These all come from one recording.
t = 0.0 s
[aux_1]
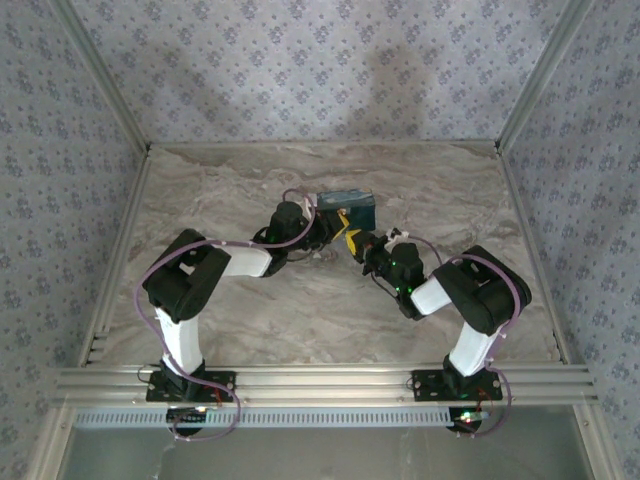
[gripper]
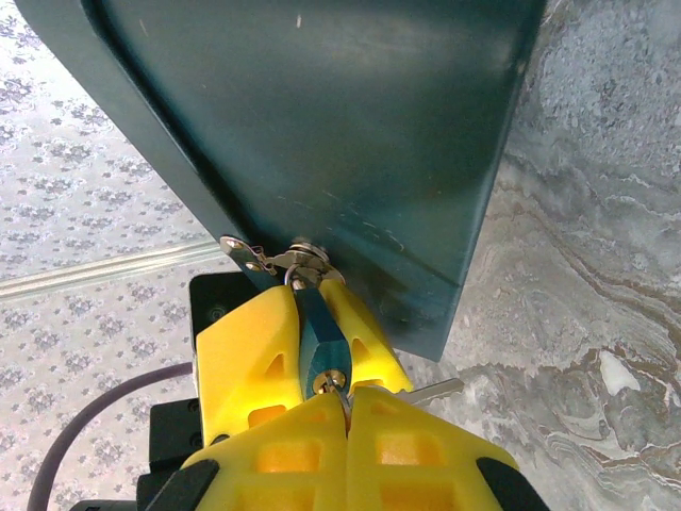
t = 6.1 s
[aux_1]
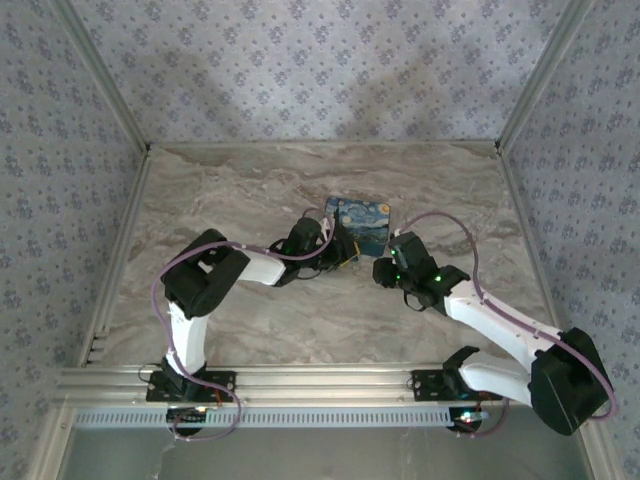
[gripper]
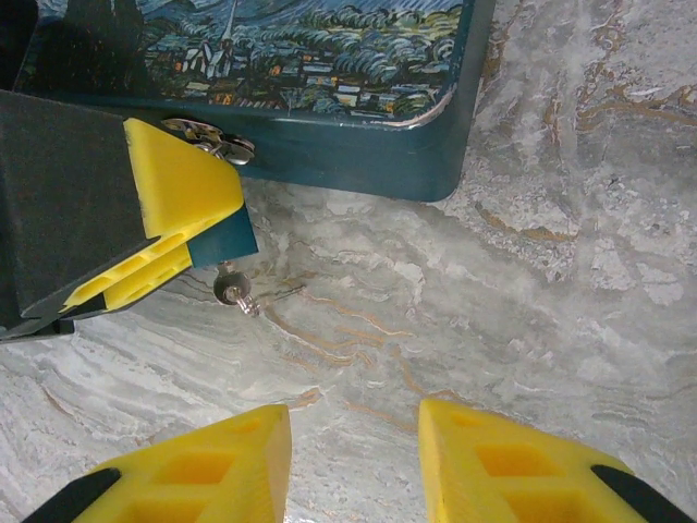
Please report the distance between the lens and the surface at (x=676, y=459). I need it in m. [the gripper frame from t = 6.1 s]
~0.141 m

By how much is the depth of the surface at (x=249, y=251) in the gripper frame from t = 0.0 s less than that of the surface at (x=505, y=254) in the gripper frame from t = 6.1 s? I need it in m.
0.043 m

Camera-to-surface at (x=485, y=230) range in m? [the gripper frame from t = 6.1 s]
~0.173 m

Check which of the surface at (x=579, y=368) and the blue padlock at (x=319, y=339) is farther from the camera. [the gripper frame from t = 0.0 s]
the surface at (x=579, y=368)

